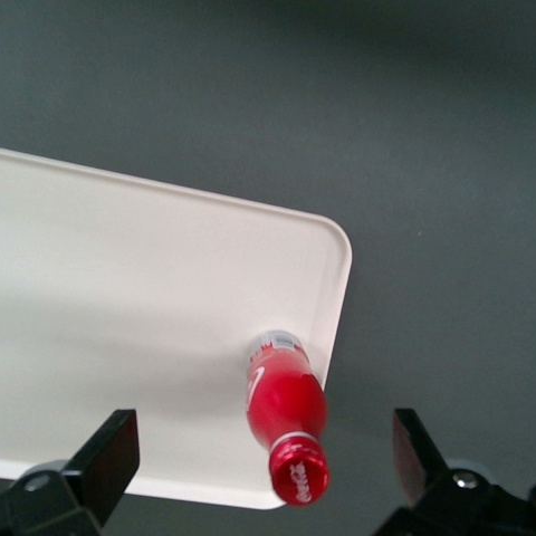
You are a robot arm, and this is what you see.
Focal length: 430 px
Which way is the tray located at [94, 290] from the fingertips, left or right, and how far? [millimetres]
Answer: I need to move sideways to line up with the tray located at [94, 290], and the move is 145 millimetres to the left.
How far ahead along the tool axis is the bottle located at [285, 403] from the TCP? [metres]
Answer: Along where the gripper points, the separation between its tips and the bottle located at [285, 403] is 0.084 metres.
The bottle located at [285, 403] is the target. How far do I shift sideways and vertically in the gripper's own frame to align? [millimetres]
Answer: To center the bottle located at [285, 403] on the tool axis, the gripper moves 8 millimetres to the right and 34 millimetres down.
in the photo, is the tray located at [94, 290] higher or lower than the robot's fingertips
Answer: In the photo, the tray located at [94, 290] appears higher than the robot's fingertips.
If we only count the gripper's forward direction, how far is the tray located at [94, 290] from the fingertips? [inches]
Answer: The forward distance from the fingertips along the approach axis to the tray located at [94, 290] is 7.5 inches.
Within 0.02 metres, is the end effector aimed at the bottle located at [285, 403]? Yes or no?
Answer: no
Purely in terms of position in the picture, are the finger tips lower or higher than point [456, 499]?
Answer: In the picture, the finger tips appear higher than point [456, 499].
